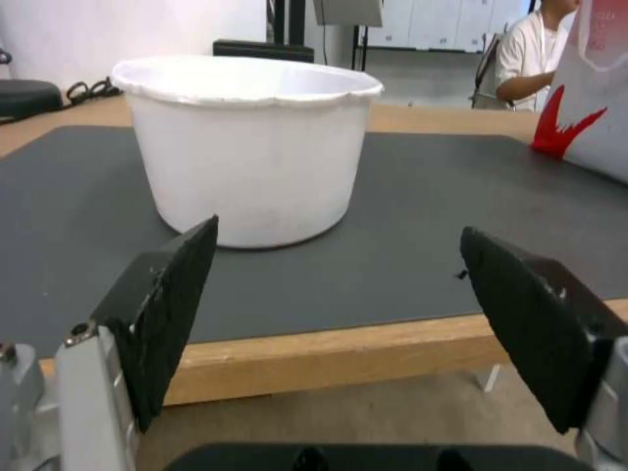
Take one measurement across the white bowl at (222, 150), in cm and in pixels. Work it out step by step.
Actual size ≈ 17.8 cm
Opposite edges: (139, 143), (358, 162)
Apparent size = √((358 − 139)² + (162 − 143)²) = 220 px
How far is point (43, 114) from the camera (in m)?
0.52
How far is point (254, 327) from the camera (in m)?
0.20
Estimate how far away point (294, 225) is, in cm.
26.1
